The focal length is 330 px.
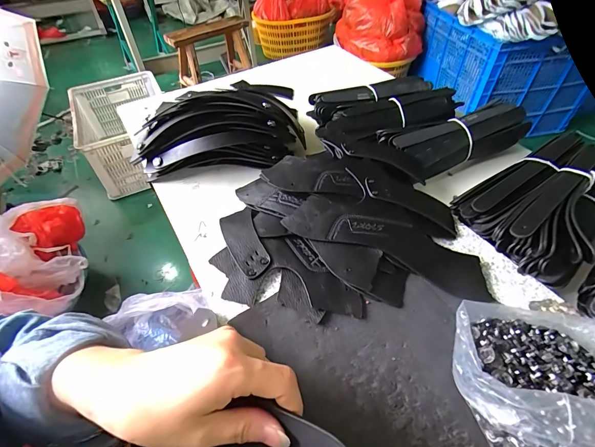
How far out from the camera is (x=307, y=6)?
8.069 ft

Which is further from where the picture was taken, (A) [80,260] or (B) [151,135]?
(A) [80,260]

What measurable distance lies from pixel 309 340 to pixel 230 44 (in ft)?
7.63

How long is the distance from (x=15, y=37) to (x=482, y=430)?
2075mm

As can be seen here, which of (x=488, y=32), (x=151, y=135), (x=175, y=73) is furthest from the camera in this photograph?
(x=175, y=73)

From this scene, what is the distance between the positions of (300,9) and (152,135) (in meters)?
2.46

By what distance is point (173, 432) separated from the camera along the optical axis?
17.4cm

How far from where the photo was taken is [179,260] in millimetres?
1372

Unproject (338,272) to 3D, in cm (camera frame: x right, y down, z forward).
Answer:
(4.2, 5.0, 33.2)

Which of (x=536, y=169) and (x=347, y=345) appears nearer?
(x=347, y=345)

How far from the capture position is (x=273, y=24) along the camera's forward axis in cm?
227.3

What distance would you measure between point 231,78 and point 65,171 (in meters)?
1.66

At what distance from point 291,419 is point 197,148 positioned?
36.8 centimetres

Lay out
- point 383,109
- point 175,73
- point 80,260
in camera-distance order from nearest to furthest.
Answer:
point 383,109
point 80,260
point 175,73

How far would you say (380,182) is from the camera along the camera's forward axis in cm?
39.0

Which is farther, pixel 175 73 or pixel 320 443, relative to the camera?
pixel 175 73

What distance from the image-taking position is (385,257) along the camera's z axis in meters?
0.34

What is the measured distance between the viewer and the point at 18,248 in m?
0.98

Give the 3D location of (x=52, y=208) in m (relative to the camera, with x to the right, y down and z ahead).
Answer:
(-0.858, -0.053, 1.144)

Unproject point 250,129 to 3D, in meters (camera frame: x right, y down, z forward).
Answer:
(-0.065, -0.130, 0.450)

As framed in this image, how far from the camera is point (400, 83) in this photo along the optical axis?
0.57 meters

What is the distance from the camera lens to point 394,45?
1.77 metres

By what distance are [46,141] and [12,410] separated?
2349mm
